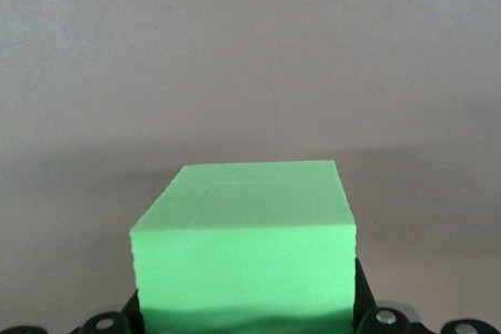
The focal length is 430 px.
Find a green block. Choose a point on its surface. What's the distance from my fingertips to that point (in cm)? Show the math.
Where the fingertips would meet: at (257, 274), depth ≈ 16.4 cm
Green block: at (245, 246), depth ≈ 11.4 cm
Ahead = object depth - fingertip depth = 11.4 - 16.4 = -5.0 cm
Right of the fingertips ≈ 0.0 cm
Down from the fingertips ≈ -2.6 cm
Distance = √(ahead² + right² + down²) = √((-5.0)² + 0.0² + (-2.6)²) = 5.6 cm
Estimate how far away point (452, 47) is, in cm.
25.6
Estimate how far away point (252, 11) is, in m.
0.258
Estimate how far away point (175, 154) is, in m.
0.272
